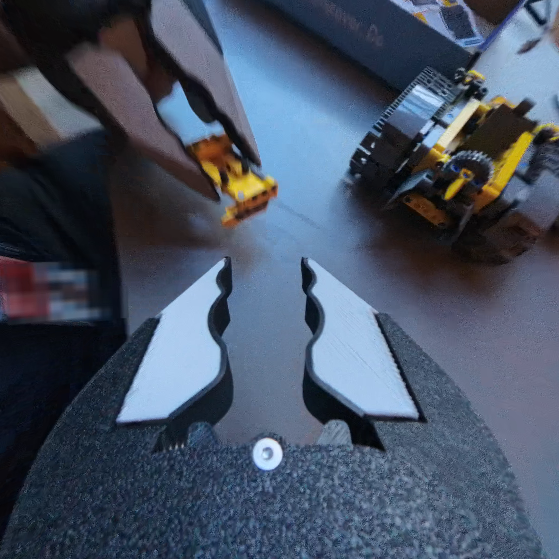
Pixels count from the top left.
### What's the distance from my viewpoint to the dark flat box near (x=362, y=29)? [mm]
278 mm.

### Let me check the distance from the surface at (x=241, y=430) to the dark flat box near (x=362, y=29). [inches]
15.2 in.

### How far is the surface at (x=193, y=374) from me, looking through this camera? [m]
0.070 m.

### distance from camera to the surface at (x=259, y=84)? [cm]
27.7 cm.

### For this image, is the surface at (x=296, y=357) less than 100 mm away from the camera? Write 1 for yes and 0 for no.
0

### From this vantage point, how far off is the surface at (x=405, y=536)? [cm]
4.1 cm.

